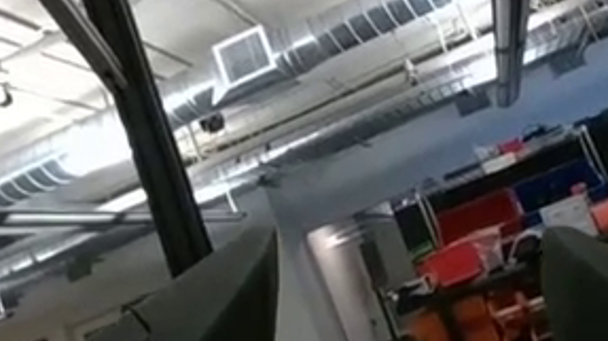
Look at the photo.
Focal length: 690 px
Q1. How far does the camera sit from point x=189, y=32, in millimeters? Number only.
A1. 4177

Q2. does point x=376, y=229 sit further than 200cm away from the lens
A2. yes

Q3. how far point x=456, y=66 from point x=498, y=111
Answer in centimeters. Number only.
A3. 60.2

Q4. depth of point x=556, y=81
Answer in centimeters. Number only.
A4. 505.0

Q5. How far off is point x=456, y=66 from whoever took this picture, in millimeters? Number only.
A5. 4909

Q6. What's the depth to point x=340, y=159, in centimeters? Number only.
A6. 561.8

